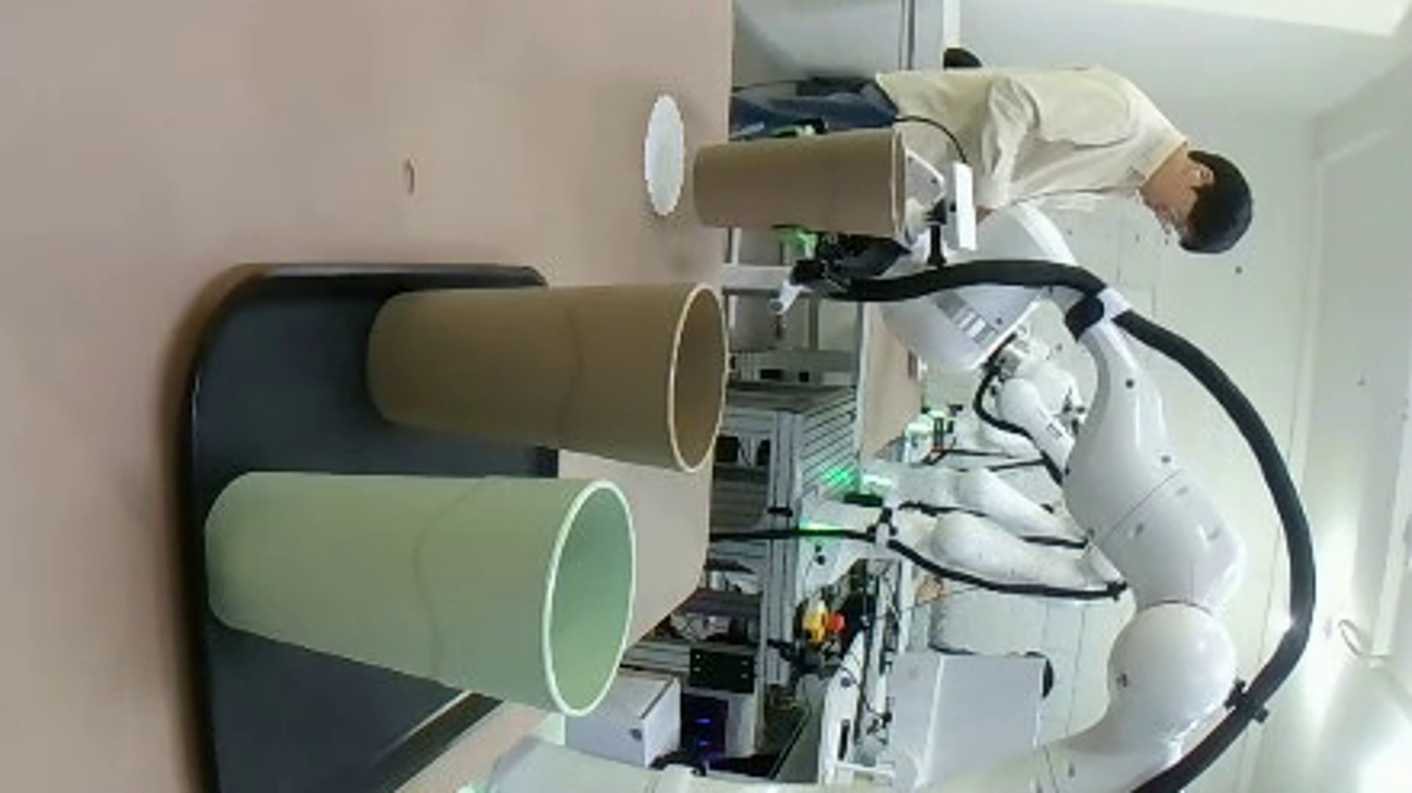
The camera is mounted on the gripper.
The mint cup seen at column 466, row 585 is at a depth of 382 millimetres.
The brown cup seen at column 595, row 370 has a width of 68 millimetres.
The estimated width of the mint cup seen at column 466, row 585 is 70 millimetres.
The camera sees the brown cup seen at column 595, row 370 at a depth of 479 millimetres.
